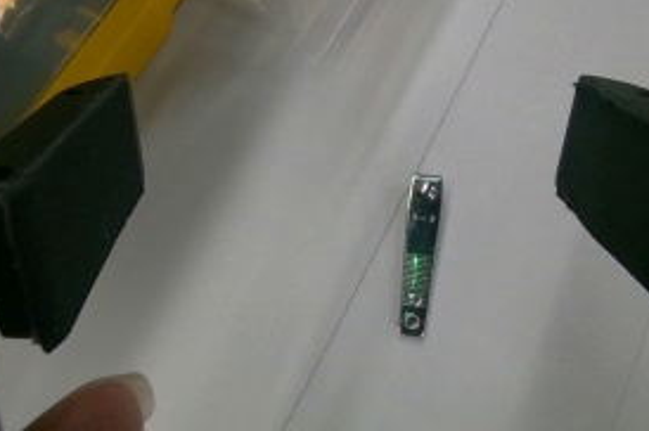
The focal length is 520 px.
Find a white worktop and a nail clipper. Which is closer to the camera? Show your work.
White worktop: pixel (645, 5), depth ≈ 21.4 cm
Nail clipper: pixel (420, 254), depth ≈ 18.6 cm
Compare the depths: 18.6 < 21.4
Closer to the camera: nail clipper
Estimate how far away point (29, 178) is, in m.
0.068
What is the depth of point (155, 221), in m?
0.214
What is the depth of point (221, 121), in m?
0.226
